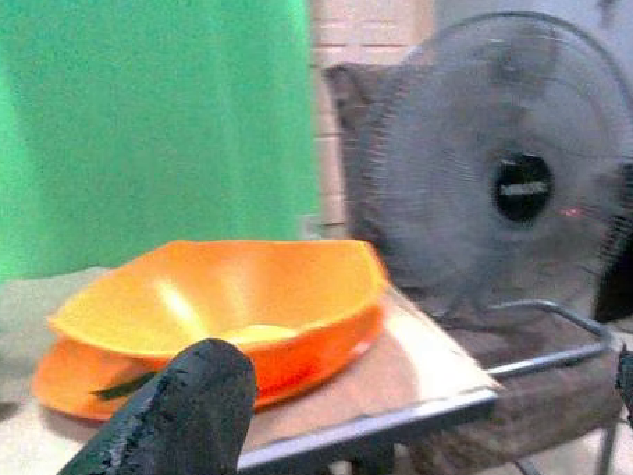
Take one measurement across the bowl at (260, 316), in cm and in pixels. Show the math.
Real span ≈ 19.8 cm
Endpoints: (49, 318), (381, 315)
Span in the image = √((381 - 49)² + (318 - 315)²) = 332 px
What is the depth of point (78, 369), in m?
0.372
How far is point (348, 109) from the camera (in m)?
0.991
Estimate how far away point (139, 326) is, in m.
0.373
